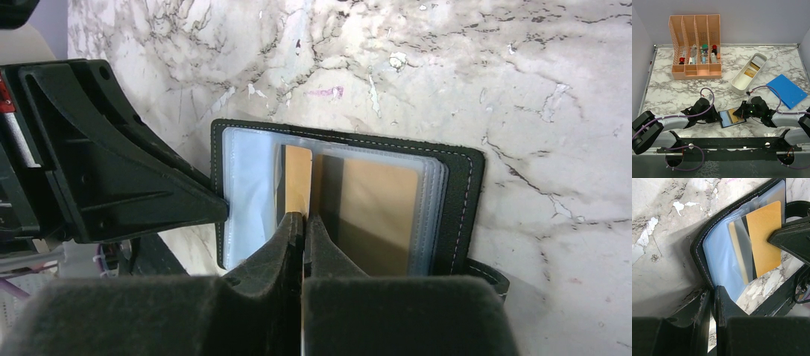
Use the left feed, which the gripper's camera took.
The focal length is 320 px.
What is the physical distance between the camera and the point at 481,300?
0.106ft

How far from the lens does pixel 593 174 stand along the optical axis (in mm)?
96

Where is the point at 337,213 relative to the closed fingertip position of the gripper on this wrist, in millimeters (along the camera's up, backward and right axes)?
(3, -3, 14)

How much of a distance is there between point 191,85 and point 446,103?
20.1 cm

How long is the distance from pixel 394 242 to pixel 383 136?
0.151ft

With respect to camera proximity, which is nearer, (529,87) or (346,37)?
(529,87)

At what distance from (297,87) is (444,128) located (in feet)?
0.277

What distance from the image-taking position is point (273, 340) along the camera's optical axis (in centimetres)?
5.7

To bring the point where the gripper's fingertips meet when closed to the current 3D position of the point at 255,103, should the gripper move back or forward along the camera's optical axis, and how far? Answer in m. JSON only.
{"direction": "forward", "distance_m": 0.051}

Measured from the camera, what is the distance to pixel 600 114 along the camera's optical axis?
94mm

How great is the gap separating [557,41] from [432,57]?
4.0 cm

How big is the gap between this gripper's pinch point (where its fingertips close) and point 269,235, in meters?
0.048

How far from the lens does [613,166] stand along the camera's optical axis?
93mm

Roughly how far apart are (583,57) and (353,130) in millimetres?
86

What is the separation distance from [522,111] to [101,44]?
46.3 centimetres

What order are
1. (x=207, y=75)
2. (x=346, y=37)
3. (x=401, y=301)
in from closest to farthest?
(x=401, y=301), (x=346, y=37), (x=207, y=75)

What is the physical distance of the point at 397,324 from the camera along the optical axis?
0.031 metres

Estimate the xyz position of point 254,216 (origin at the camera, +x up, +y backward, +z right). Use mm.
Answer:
(-22, -195, -38)

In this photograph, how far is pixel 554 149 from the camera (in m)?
0.102

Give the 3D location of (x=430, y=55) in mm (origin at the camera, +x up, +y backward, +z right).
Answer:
(49, -126, 44)

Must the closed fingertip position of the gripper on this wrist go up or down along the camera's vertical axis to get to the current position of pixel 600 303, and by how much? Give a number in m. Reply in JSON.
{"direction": "down", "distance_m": 0.019}

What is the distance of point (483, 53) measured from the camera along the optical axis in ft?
0.371

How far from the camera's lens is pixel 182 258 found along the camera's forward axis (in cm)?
28.9

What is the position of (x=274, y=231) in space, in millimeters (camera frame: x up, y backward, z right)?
(-29, -186, -25)

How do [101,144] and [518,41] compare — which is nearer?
[518,41]

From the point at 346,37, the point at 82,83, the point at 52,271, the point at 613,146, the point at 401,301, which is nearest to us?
the point at 401,301

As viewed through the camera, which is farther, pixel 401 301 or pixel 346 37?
pixel 346 37
